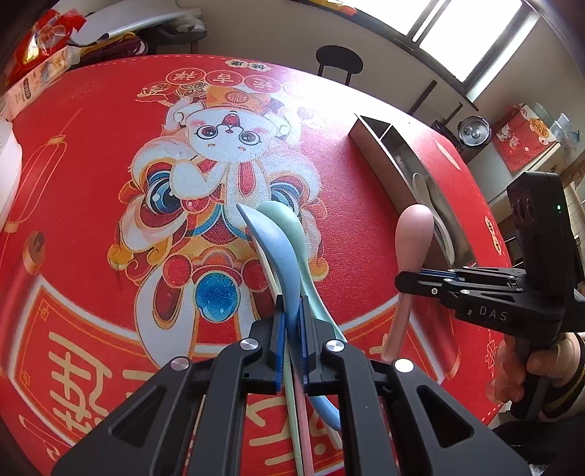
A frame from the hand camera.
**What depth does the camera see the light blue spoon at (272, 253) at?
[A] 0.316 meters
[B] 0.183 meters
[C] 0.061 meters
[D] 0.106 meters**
[D] 0.106 meters

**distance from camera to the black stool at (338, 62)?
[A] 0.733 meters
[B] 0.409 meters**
[A] 0.733 meters

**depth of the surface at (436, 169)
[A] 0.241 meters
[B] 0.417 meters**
[B] 0.417 meters

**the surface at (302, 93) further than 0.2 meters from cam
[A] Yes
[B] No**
[A] Yes

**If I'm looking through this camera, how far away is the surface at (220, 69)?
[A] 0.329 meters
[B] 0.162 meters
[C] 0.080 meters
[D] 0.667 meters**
[A] 0.329 meters

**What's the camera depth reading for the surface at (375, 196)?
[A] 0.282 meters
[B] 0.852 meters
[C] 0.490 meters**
[A] 0.282 meters

